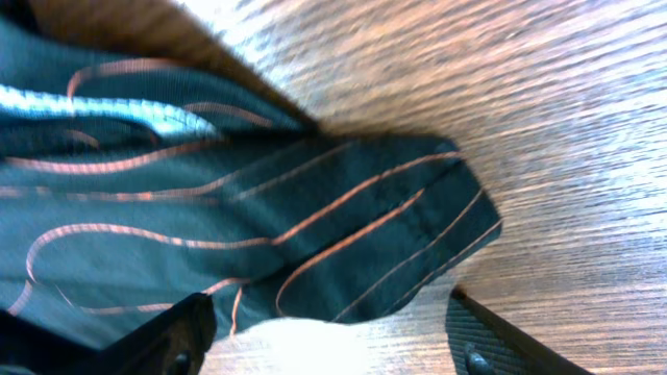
Estimate how far from the lens the point at 449,30 is.
A) 0.094 meters
B) 0.064 meters
C) 0.136 meters
=> B) 0.064 meters
Given 0.094 meters, is the point at 498,349 nearer the camera than that?
A) No
B) Yes
=> B) Yes
How far is the point at 275,124 from where the picture was taken?
A) 0.180 meters
B) 0.272 meters
C) 0.079 meters
D) 0.119 meters
=> C) 0.079 meters
How far does the camera sit from the point at 90,340?
A) 0.408 meters
B) 0.240 meters
C) 0.083 meters
D) 0.141 meters
=> D) 0.141 meters
Quick sanity check: the point at 212,113 more than 0.05 meters out from the camera?
A) Yes
B) No
=> A) Yes
Estimate the distance that separates the point at 212,113 and the point at 275,124. Answer in m.
=> 0.015 meters
depth from camera for the point at 486,157
A) 0.041 meters
B) 0.074 meters
C) 0.136 meters
=> B) 0.074 meters
I need the actual distance from the point at 293,265 to the point at 498,349, not the on-screen one.
A) 0.032 meters
B) 0.077 meters
C) 0.050 meters
=> C) 0.050 meters
